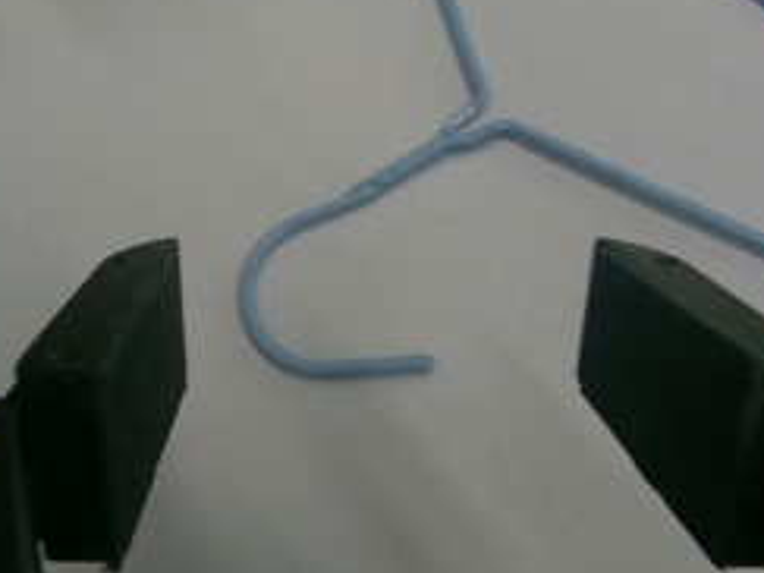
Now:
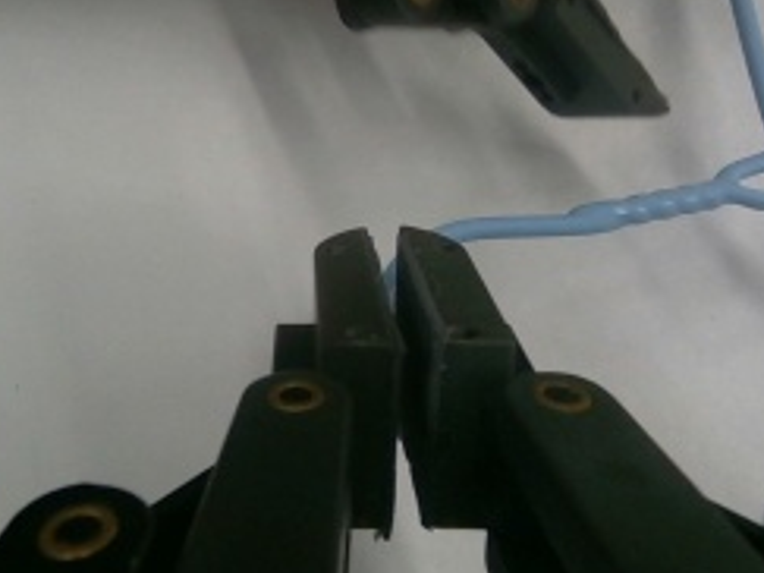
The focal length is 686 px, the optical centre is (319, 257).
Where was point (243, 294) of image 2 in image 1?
hidden
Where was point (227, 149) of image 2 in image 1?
[89, 152]
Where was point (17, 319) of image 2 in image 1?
out of view
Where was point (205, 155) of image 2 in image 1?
[71, 161]
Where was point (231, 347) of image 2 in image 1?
hidden
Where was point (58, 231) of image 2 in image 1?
out of view
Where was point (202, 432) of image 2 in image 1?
hidden
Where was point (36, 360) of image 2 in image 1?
out of view
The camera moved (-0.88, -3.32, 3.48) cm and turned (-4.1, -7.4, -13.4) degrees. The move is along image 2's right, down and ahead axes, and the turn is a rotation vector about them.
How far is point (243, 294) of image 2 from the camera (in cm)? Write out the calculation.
Same point in image 1: hidden, so can't triangulate
Depth by eye ≈ 17.6 cm
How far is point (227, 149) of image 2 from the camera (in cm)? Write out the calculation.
Same point in image 1: (89, 152)
Lens distortion: small
With the camera's turn undone = (89, 152) rotated by (4.1, 7.4, 13.4) degrees = (216, 66)
Shift in y = 66 - 149 = -83 px
Pixels from centre = 66 - 257 = -191 px
Depth = (focal length · move down - pixels from centre · move ahead) / shift = (686 · (-3.32) - (-191) · 3.48) / (-83) = (-2277.52 - (-664.68)) / (-83) = -1612.84 / (-83) = 19.4 cm
